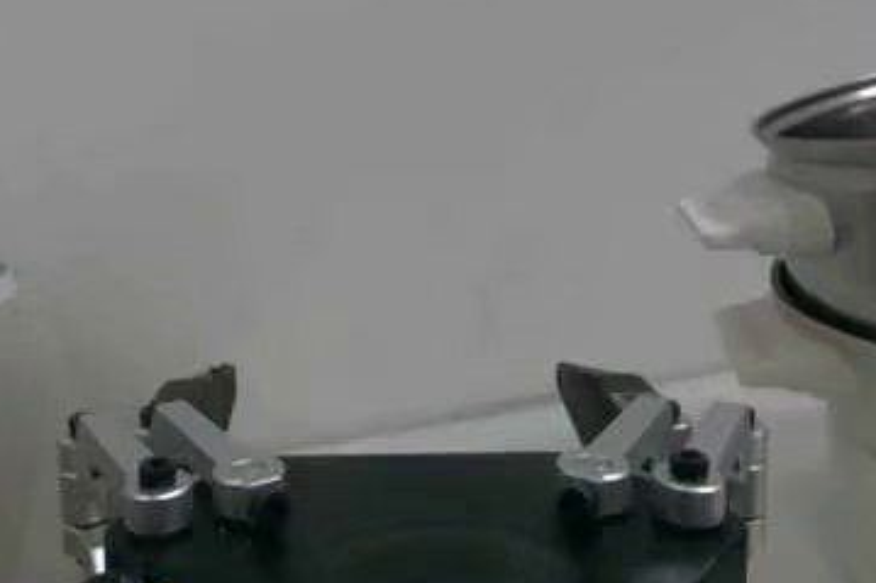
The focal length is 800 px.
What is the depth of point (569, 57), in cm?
62.3
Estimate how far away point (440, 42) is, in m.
0.637
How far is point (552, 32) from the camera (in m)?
0.622
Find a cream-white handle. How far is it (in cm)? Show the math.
Location: (764, 215)
Opposite edges: (682, 213), (828, 213)
Size in the image = 828 - 682 = 146 px
Physical size ≈ 6.0 cm
Distance from the camera = focal length * physical size / size in the image = 800 * 6.0 / 146 = 32.9 cm
